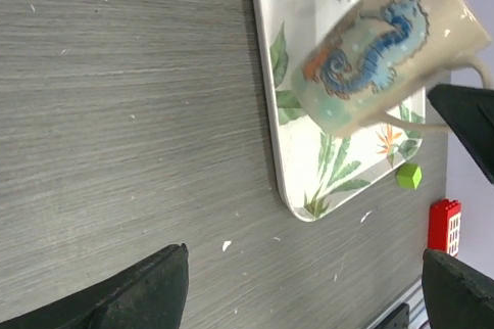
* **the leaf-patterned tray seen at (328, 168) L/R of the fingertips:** Right
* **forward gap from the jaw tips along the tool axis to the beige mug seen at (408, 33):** 20.1cm
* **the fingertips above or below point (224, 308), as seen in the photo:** Above
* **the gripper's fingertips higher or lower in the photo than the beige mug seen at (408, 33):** Lower
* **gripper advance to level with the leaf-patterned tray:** 23.9cm
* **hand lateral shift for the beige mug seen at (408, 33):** Right 7.0cm
